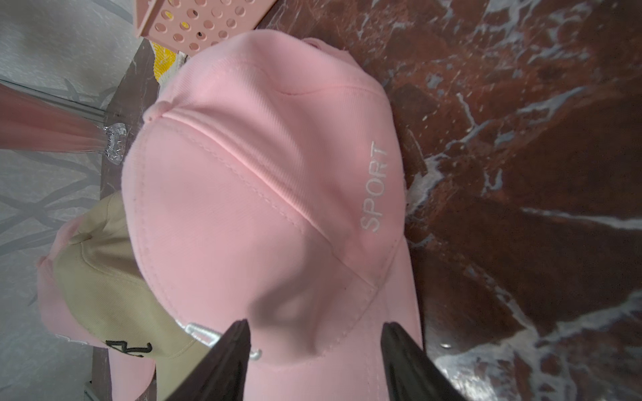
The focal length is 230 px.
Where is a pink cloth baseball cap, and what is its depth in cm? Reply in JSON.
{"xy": [264, 199], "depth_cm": 9.6}
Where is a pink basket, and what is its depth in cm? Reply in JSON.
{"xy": [186, 25], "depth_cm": 22.1}
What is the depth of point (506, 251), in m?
0.106
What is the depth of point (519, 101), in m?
0.107
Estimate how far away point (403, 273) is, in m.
0.125
